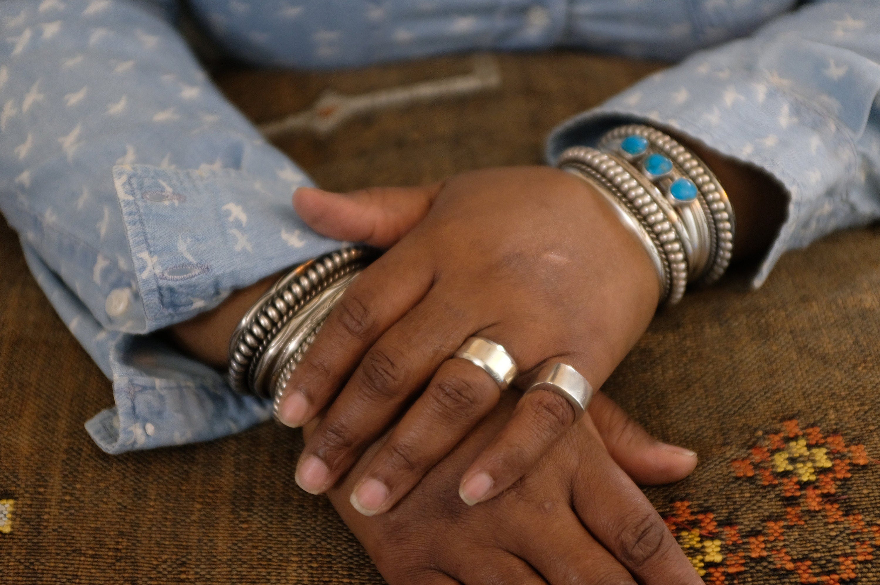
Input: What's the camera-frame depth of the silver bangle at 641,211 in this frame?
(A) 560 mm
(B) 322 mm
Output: B
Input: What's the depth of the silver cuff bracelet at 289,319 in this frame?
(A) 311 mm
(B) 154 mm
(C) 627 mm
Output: A
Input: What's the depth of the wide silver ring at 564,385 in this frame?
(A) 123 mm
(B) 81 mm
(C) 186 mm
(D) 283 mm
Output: D
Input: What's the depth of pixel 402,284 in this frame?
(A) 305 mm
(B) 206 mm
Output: A
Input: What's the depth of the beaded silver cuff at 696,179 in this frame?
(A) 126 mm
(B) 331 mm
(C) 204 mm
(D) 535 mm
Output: B
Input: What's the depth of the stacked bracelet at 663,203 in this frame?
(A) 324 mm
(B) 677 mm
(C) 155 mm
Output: A
